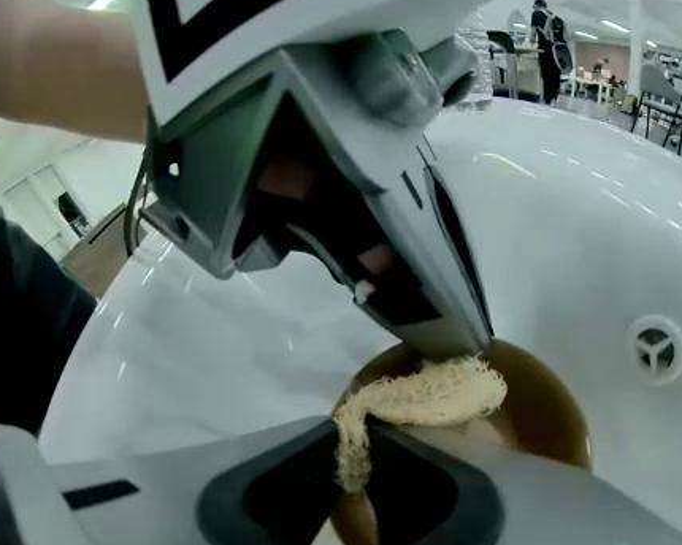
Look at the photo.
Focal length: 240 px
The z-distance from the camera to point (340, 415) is 7.6cm.
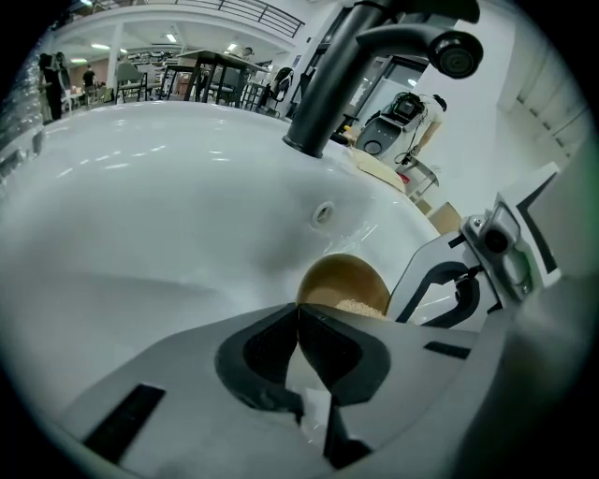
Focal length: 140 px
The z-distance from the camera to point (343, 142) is 142.0cm.
